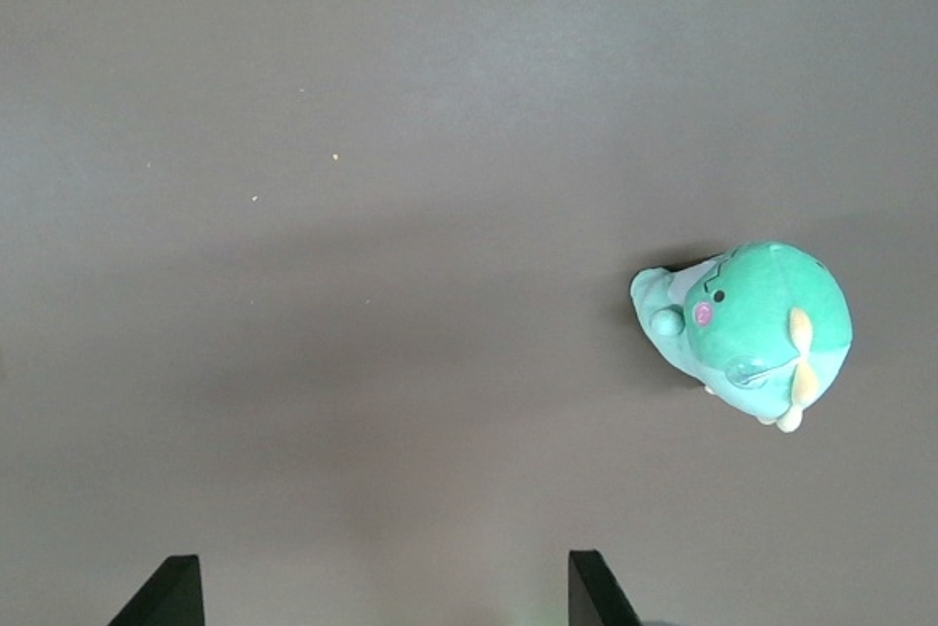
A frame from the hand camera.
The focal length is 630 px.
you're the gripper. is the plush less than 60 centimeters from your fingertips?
Yep
